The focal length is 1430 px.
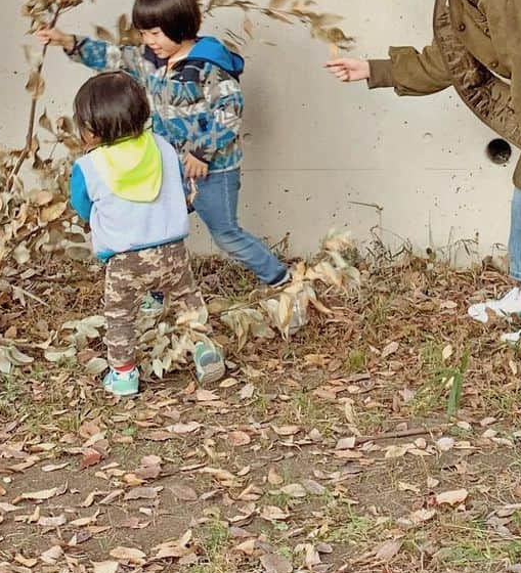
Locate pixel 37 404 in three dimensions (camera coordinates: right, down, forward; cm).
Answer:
(-78, 42, 506)

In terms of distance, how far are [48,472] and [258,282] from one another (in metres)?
1.88

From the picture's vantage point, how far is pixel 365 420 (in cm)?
476

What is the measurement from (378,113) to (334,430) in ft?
6.97

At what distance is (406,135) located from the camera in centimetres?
639

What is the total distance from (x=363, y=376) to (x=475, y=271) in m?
1.34

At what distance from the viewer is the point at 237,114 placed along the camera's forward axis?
570 centimetres

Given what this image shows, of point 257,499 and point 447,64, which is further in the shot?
point 447,64

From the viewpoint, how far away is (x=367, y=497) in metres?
4.19

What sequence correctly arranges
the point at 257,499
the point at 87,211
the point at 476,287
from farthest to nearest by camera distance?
the point at 476,287 → the point at 87,211 → the point at 257,499

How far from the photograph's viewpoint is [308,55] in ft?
21.0

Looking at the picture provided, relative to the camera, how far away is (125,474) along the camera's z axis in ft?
14.6

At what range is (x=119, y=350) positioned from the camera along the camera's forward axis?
5.13 metres

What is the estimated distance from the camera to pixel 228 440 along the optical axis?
4682 mm

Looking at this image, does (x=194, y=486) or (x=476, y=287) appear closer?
(x=194, y=486)

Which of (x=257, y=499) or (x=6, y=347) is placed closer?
(x=257, y=499)

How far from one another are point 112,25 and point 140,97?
159 cm

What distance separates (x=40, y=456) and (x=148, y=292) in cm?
92

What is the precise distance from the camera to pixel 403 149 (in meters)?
6.40

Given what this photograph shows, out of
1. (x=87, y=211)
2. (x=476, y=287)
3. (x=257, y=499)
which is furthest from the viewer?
(x=476, y=287)

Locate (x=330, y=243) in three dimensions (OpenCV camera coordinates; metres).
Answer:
(0.26, -0.16, 5.41)

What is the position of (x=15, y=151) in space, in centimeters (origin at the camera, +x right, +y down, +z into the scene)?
(-100, -55, 591)

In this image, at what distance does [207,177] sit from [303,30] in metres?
0.98
